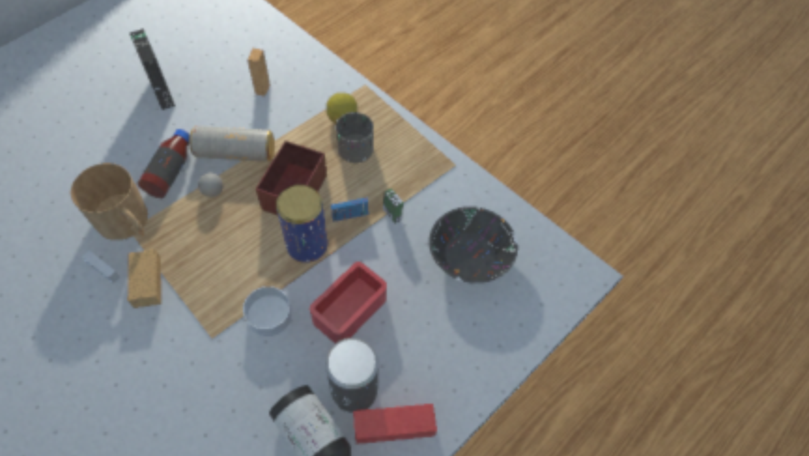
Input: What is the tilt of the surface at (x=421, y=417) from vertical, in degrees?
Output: 90°.
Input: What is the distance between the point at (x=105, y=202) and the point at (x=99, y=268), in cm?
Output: 12.9 centimeters.
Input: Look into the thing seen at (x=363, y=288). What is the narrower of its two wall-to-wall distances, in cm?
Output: 4.9 centimeters.
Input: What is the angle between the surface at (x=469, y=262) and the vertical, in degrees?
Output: 90°.
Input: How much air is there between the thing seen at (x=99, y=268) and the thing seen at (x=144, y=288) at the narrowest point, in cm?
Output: 2.2 centimeters.
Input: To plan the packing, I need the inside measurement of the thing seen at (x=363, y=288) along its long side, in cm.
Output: 9.5 centimeters.
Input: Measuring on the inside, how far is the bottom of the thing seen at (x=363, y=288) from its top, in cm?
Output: 4.0 centimeters.
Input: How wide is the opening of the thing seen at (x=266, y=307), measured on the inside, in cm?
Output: 6.6 centimeters.
